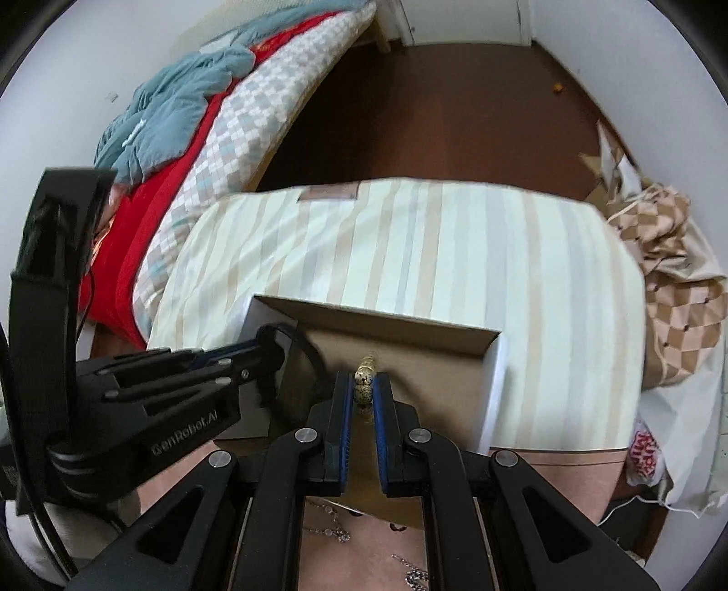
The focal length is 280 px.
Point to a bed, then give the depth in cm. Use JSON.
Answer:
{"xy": [255, 114], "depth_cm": 47.0}

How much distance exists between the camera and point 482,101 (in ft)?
2.92

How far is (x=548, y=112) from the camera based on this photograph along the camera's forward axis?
0.77m

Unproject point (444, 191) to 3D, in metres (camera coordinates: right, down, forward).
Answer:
(0.083, -0.119, 0.257)

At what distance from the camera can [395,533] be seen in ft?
0.56

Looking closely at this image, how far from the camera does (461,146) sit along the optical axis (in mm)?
836

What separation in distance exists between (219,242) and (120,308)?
22.5 cm

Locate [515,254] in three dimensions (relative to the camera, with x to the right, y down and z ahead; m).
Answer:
(0.134, -0.048, 0.215)

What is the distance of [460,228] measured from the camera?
24.0 cm

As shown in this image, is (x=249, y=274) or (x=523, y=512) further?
(x=249, y=274)

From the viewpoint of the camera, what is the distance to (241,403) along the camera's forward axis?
20.4 cm

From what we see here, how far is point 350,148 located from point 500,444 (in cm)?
110.7

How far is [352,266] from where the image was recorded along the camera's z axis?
0.26 meters

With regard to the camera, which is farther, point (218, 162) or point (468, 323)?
point (218, 162)

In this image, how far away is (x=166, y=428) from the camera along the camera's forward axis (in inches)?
2.92

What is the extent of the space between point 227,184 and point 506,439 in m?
0.54

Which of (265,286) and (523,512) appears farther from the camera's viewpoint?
(265,286)

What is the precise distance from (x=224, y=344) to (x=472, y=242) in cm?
26.2
